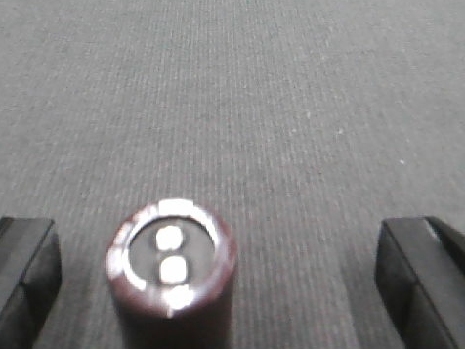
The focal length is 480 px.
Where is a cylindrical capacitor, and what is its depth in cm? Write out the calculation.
Location: (172, 252)
Endpoints: (110, 284), (232, 284)
Apparent span = 232 - 110 = 122 px
Actual span: about 2.0 cm
Distance = focal length * actual span / apparent span = 480 * 2.0 / 122 = 7.9 cm
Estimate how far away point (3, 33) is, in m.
0.25
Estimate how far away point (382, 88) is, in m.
0.22
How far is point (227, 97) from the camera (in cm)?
21.2
